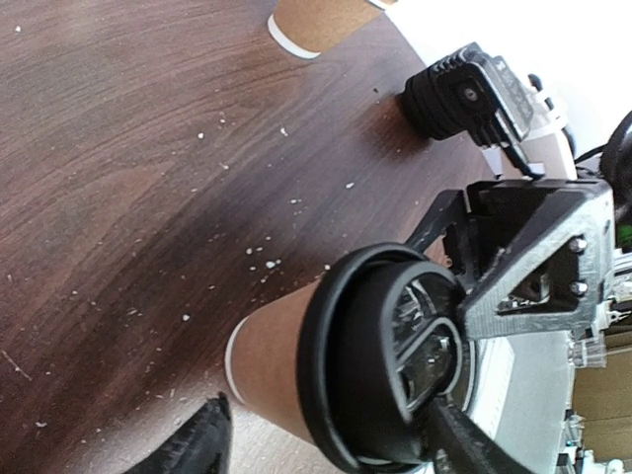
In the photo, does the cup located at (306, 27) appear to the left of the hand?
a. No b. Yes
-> b
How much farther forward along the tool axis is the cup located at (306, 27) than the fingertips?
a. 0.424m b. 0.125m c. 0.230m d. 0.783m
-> c
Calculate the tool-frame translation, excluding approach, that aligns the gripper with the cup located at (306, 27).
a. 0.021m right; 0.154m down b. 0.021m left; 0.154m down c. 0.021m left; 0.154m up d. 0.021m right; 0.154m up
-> c
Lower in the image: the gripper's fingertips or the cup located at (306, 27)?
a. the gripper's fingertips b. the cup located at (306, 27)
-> a
